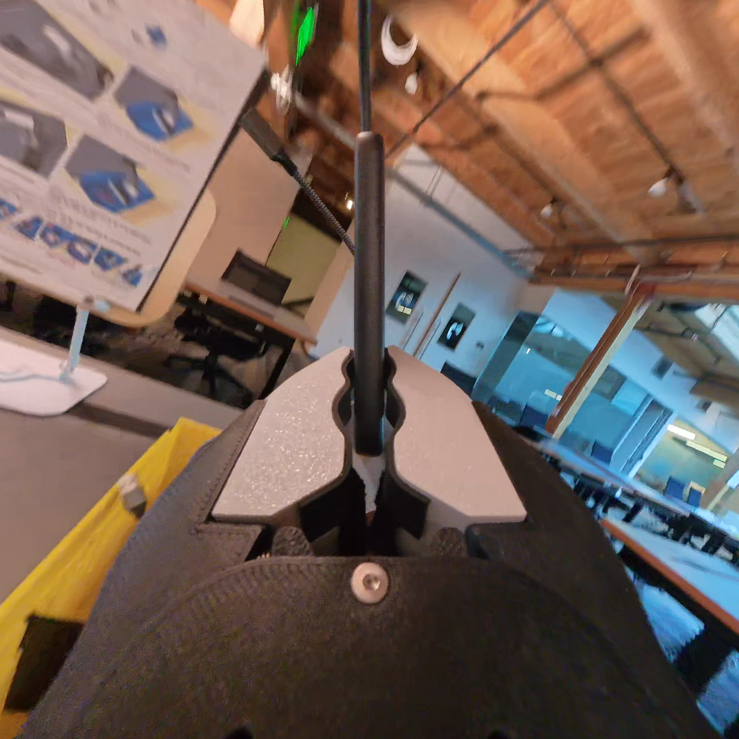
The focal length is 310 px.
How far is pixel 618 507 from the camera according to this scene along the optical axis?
143.32 inches

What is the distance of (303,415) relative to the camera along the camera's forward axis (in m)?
0.09

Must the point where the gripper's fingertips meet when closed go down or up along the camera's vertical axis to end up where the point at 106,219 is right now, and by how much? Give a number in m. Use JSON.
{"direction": "up", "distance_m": 0.191}

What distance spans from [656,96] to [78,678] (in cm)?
375.5

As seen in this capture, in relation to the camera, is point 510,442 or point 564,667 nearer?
point 564,667

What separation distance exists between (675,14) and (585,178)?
1.57m

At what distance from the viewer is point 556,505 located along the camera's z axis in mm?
66

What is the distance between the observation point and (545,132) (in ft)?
9.55

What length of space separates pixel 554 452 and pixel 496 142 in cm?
342.5

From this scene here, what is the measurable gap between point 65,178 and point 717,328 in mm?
6708

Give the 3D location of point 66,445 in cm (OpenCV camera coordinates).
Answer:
(-37.0, 9.2, 37.8)

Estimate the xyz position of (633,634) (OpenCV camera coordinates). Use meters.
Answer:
(0.041, 0.041, 0.048)

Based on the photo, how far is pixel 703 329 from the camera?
14.659 ft

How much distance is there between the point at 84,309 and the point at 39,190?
5.91 inches

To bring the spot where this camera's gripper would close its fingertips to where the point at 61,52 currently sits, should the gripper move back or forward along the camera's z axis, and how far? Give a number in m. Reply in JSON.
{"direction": "forward", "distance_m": 0.244}

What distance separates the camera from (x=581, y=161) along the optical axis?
10.157 ft

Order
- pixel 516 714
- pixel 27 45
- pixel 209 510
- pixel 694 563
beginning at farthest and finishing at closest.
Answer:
pixel 694 563, pixel 27 45, pixel 209 510, pixel 516 714

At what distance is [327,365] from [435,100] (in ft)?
14.78

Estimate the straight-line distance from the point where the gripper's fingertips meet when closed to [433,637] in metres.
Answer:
0.11

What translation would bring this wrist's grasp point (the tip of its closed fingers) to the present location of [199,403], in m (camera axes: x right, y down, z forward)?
(-0.342, 0.077, 0.481)

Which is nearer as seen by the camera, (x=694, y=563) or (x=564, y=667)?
(x=564, y=667)

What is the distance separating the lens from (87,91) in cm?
40.0

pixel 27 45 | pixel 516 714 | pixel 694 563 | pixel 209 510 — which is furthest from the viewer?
pixel 694 563

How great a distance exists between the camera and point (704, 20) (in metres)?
1.75

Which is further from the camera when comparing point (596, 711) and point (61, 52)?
point (61, 52)

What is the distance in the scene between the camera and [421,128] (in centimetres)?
375.2

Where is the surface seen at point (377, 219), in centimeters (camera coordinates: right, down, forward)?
(0.3, -5.3, 10.9)
